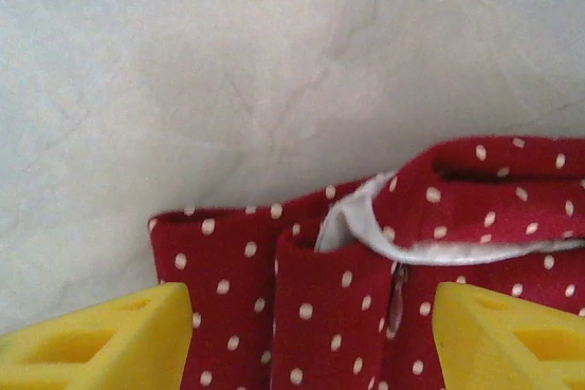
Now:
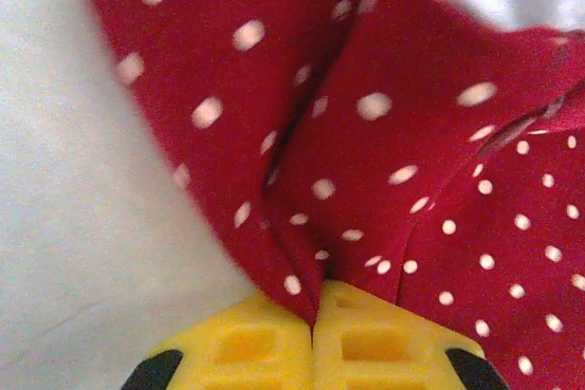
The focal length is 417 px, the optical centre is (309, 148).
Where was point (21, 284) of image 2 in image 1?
out of view
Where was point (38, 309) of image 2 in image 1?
out of view
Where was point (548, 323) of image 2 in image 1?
out of view
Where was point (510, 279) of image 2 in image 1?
out of view
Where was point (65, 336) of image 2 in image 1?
out of view
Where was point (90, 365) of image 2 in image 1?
out of view
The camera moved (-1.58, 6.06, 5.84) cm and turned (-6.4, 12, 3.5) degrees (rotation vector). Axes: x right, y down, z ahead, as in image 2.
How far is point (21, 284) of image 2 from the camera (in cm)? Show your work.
Match in image 1: out of view, so can't triangulate
Estimated depth ≈ 7.0 cm
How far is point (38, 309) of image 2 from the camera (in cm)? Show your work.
Match in image 1: out of view, so can't triangulate
Estimated depth ≈ 7.2 cm
